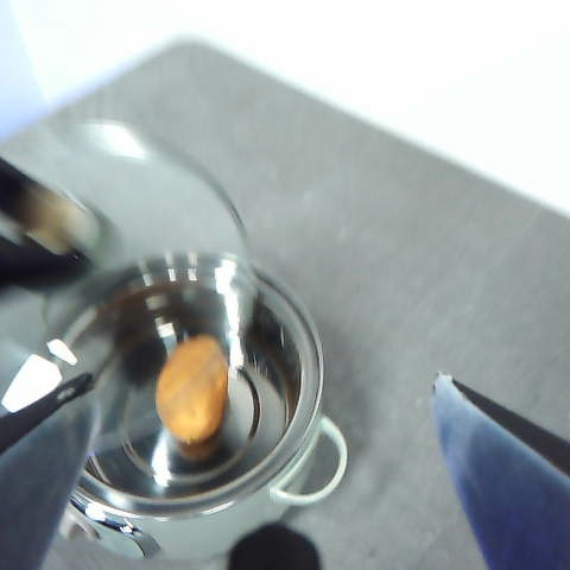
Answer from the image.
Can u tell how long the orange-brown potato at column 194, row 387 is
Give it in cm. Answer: It's about 9.2 cm long.
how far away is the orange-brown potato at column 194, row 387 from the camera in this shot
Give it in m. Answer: About 0.464 m from the camera.
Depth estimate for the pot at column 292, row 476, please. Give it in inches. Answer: Estimated at 15.9 in.
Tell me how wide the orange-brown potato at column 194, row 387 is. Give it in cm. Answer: Close to 6.0 cm.
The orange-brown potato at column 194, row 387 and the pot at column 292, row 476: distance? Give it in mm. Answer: It comes to 116 mm.
